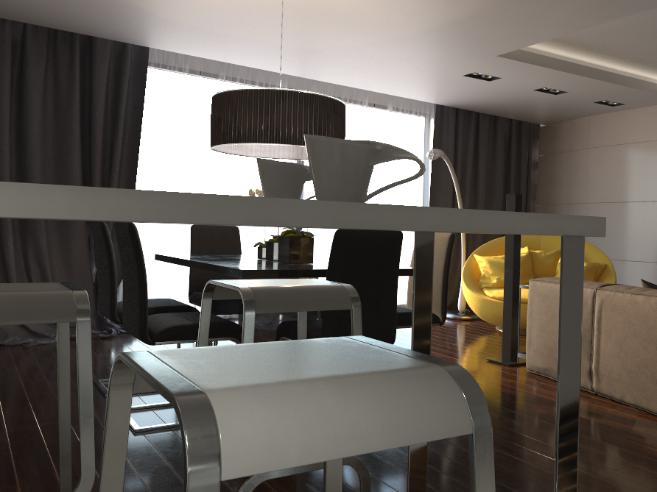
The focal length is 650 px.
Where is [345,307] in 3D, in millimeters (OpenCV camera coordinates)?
(49, 172, 1809)

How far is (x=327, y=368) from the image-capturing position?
2.43ft

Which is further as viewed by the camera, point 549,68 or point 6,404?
point 549,68

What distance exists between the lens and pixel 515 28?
15.3 ft

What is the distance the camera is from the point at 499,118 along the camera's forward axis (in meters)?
8.37

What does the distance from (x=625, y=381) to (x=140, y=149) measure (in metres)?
4.64

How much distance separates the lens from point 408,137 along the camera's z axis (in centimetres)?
802

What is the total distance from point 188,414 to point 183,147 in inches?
240

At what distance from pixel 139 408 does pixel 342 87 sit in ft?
16.2

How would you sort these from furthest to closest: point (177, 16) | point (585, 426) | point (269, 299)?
point (177, 16) > point (585, 426) > point (269, 299)

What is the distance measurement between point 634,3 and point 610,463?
296 cm

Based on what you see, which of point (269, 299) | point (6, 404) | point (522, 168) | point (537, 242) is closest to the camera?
point (269, 299)

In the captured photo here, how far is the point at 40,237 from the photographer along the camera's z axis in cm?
556

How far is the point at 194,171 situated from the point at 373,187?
2.24 metres

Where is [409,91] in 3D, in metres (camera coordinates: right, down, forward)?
(0.88, -1.69, 7.01)

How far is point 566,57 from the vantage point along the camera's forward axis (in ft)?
19.7

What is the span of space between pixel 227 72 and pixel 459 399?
639 centimetres

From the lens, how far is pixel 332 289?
1825mm

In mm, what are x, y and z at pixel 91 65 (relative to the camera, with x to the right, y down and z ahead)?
(-2032, -1560, 5744)

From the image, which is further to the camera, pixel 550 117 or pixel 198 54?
pixel 550 117

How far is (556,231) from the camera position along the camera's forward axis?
1.21 metres

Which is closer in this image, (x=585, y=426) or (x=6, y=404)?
(x=585, y=426)

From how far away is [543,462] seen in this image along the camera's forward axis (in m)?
2.70
